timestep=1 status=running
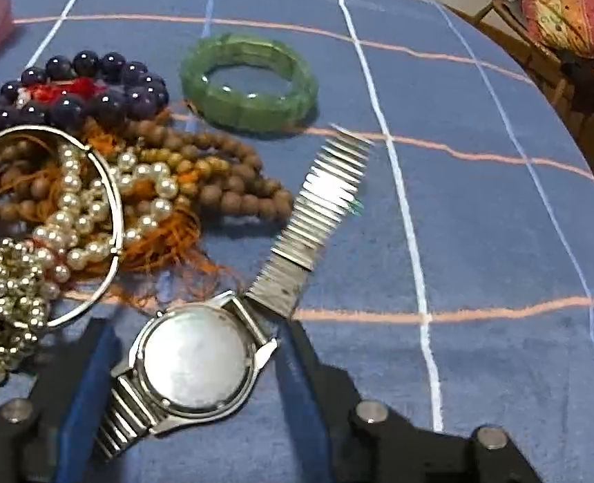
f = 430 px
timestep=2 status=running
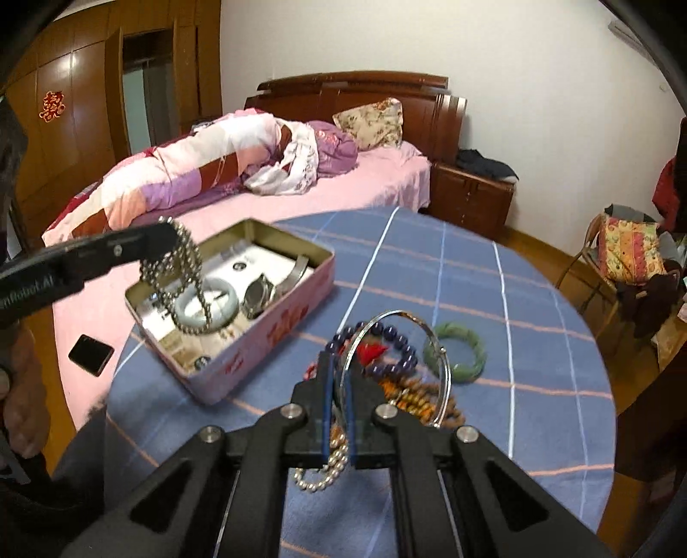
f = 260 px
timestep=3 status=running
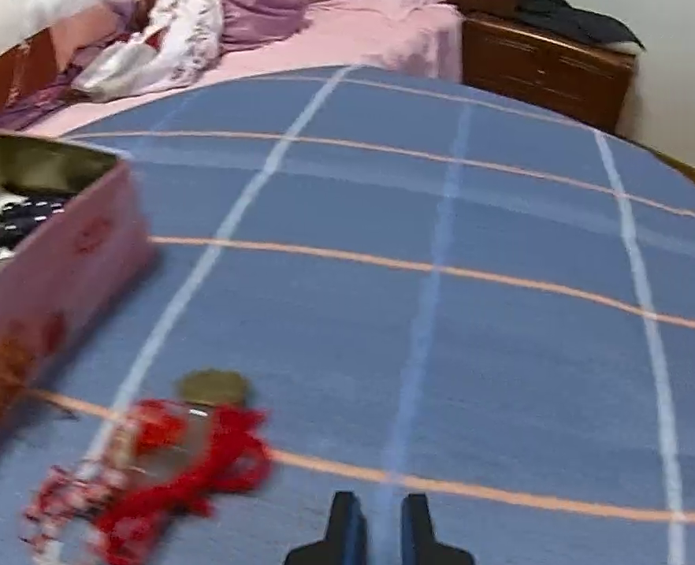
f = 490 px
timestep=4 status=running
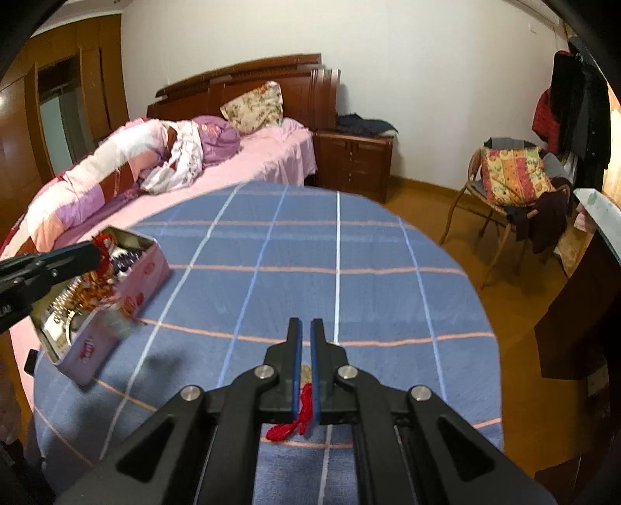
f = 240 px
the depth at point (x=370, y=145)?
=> 1.35 metres
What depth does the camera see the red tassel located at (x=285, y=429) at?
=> 0.14 metres
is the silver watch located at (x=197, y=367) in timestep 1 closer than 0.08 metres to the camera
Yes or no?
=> no
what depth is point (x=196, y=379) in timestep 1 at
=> 0.11 metres
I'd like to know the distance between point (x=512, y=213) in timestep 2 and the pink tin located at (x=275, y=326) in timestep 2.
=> 2.05 metres
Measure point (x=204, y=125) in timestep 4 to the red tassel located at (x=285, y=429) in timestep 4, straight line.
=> 1.32 metres
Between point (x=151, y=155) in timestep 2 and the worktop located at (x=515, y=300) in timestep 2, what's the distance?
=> 1.20 metres
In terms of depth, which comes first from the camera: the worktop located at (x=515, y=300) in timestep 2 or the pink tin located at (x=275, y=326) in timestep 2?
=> the pink tin
